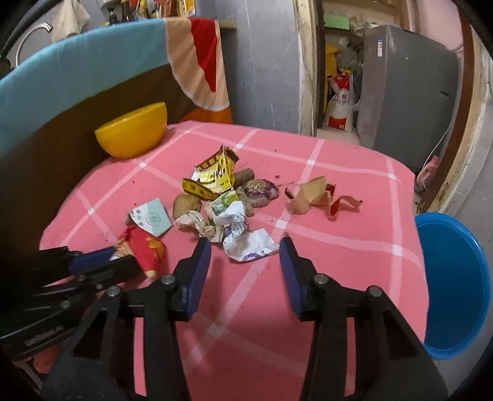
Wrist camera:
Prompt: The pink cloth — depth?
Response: ~87 millimeters

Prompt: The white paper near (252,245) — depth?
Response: ~138 millimeters

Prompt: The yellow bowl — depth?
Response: ~234 millimeters

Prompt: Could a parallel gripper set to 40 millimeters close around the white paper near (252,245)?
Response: yes

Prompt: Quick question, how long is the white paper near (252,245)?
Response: ~37 millimeters

